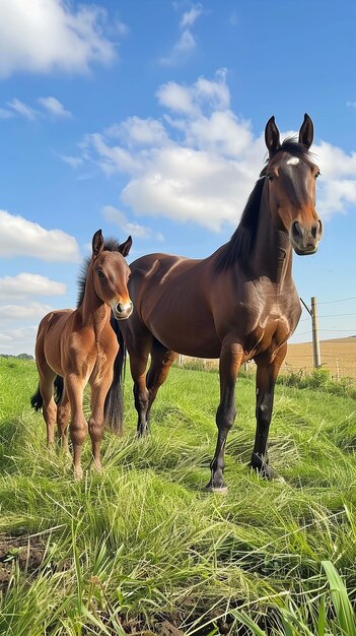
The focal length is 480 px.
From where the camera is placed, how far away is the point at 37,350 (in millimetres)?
5219

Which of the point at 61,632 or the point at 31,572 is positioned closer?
the point at 61,632

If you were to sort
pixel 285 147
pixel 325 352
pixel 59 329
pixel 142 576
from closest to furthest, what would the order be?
pixel 142 576 < pixel 285 147 < pixel 59 329 < pixel 325 352

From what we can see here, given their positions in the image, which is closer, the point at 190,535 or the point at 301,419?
the point at 190,535

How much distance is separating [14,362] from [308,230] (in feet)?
42.3

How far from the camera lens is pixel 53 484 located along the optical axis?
3277 millimetres

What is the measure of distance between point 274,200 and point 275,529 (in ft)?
7.67

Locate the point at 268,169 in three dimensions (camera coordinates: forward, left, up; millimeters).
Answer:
(3719, -701, 1153)

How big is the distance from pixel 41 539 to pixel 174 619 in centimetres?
96

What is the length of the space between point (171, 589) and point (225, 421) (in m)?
1.81

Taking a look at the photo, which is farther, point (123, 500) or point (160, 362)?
point (160, 362)

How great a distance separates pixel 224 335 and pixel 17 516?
1981mm

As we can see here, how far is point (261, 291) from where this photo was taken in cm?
380

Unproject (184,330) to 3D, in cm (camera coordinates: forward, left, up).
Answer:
(464, -6, -12)

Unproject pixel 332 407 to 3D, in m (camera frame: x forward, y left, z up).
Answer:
(8.20, -2.64, -1.54)

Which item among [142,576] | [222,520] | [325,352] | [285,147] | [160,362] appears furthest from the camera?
[325,352]

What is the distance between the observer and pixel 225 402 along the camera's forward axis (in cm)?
380

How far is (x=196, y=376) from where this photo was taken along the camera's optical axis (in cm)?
1352

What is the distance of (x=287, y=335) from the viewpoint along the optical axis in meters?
3.96

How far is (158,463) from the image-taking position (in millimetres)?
4133

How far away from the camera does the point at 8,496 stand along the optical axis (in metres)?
3.21

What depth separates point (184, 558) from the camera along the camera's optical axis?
2.28 m

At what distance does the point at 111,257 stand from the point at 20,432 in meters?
2.30
